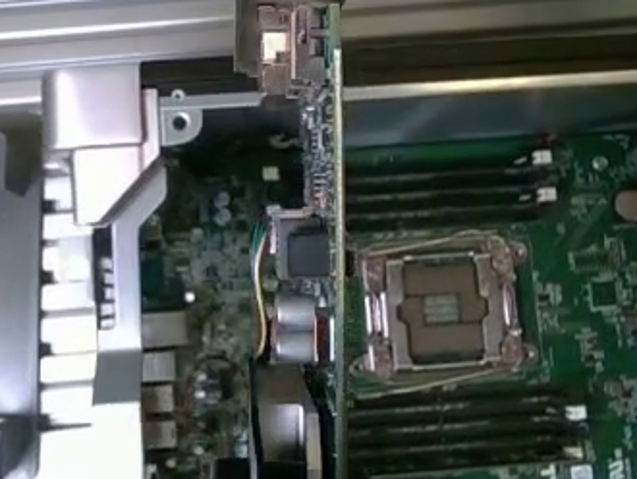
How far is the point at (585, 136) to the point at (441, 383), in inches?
6.3

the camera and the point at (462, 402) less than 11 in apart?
no

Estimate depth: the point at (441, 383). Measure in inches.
16.4

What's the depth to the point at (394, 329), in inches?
16.2

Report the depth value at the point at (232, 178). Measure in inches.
16.3

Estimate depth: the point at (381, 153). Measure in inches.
16.7

